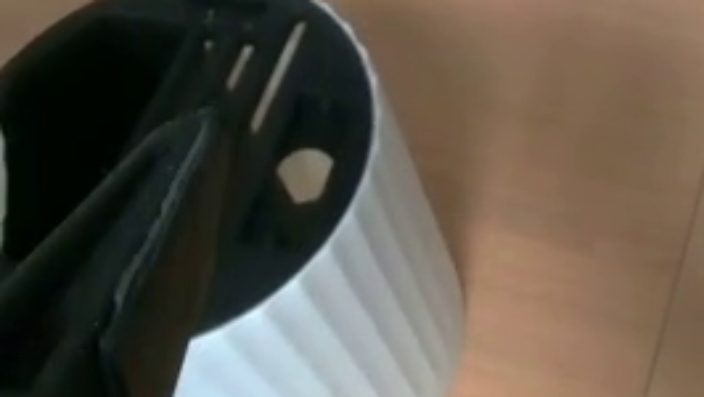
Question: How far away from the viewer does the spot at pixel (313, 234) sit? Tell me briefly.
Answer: The spot at pixel (313, 234) sits 265mm from the camera.

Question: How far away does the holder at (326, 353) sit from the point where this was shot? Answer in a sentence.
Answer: The range from the camera to the holder at (326, 353) is 302mm.

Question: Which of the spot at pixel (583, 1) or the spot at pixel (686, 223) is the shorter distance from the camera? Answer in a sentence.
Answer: Comparing the spot at pixel (583, 1) and the spot at pixel (686, 223), the smaller distance from the camera belongs to the spot at pixel (686, 223).

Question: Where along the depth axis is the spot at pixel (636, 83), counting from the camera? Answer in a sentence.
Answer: In camera coordinates, the spot at pixel (636, 83) has a depth of 498mm.

